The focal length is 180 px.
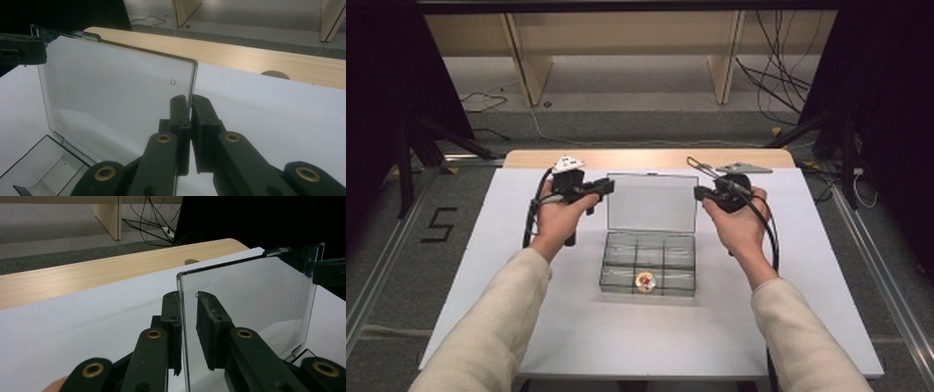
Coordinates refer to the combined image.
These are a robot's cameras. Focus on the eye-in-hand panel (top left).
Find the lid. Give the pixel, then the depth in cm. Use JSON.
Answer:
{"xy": [114, 91], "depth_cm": 15.5}

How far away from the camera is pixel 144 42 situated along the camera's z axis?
450 millimetres

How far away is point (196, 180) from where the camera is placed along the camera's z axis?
7.91 inches

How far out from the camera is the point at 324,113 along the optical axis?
0.23 metres

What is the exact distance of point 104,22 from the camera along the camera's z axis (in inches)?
46.48

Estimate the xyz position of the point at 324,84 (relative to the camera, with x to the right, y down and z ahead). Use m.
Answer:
(0.243, -0.022, 0.282)

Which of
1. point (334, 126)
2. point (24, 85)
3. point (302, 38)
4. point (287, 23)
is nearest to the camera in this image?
point (334, 126)

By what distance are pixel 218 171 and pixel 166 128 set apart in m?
0.03

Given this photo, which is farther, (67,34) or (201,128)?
(67,34)

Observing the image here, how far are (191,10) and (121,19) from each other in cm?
87.9

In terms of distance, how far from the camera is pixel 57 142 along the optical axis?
22.2 centimetres

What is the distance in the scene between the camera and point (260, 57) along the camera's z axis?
34.7 centimetres

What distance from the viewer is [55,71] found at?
19.8cm

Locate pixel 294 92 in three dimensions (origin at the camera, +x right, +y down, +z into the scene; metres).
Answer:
(0.178, -0.008, 0.258)

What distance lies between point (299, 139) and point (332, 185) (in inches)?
7.80

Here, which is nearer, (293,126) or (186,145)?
(186,145)

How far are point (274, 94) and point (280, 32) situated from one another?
1.56 meters

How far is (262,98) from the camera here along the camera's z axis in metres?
0.26
